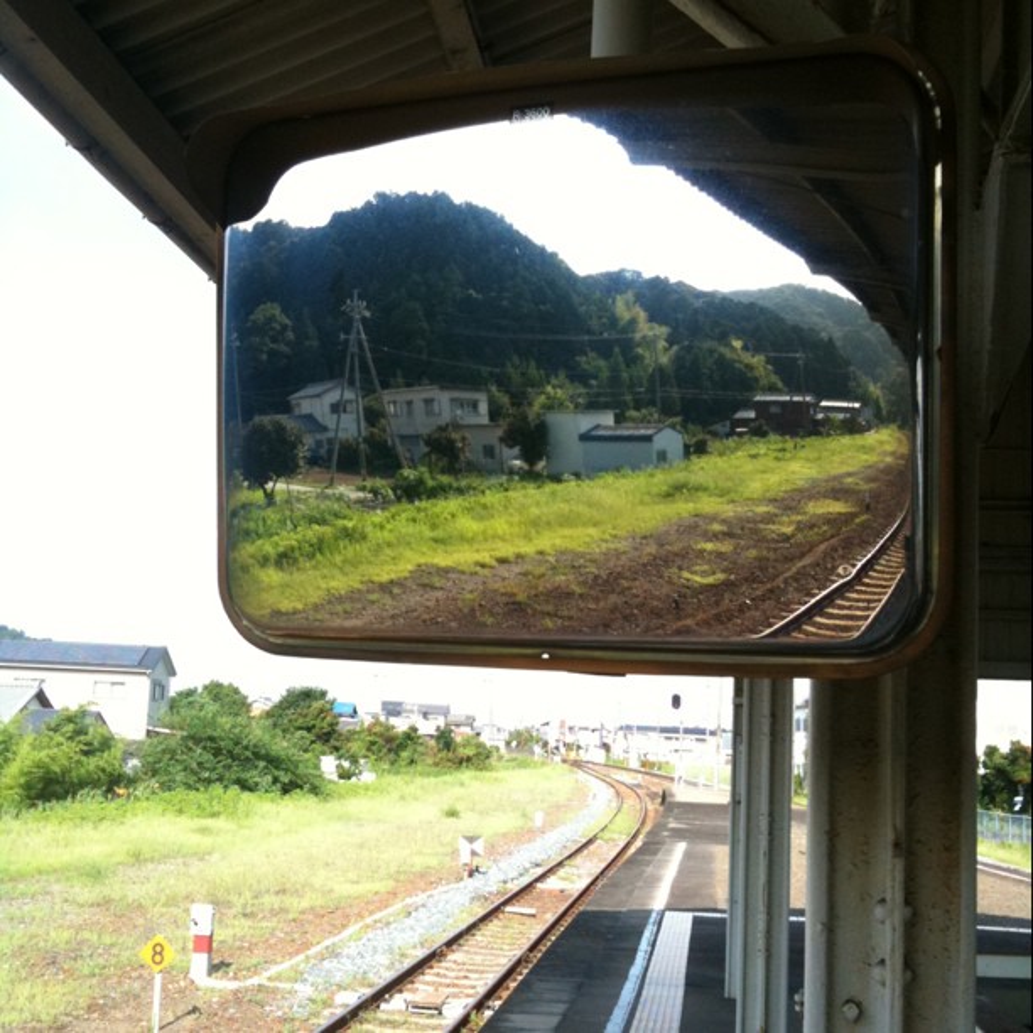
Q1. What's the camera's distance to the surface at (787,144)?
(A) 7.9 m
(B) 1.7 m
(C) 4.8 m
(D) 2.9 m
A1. B

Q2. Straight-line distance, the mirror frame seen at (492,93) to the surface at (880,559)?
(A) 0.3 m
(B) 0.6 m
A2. B

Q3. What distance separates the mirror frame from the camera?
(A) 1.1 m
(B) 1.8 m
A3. B

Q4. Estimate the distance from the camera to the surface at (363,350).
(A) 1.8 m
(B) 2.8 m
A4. A

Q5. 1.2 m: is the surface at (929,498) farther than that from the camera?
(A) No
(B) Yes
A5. B

